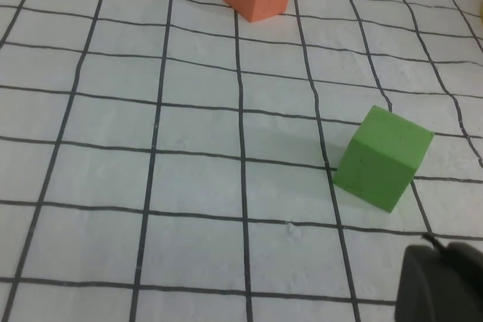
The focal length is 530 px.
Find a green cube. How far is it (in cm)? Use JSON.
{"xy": [385, 151], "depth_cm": 26.3}
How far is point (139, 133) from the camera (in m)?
0.29
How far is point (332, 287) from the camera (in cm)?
24.2
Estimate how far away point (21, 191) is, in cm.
24.8
